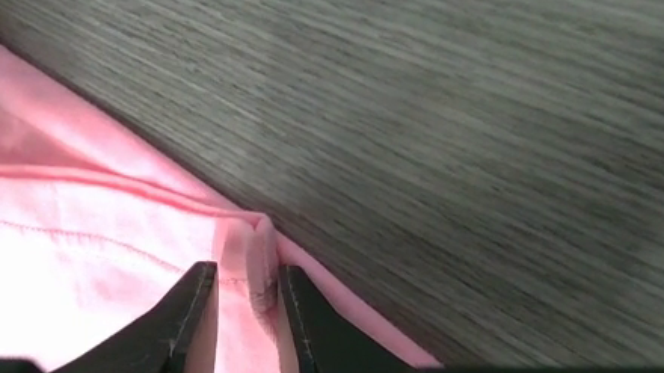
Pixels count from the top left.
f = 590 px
Should the TCP slide left or right to align with the pink cloth at [77, 224]? Reply in plain English.
Answer: Going by the photo, left.
What is the depth gap between the gripper fingertips and the pink cloth at [77, 224], along the approach direction only? Reply in plain English.
Answer: Looks like 36 millimetres.
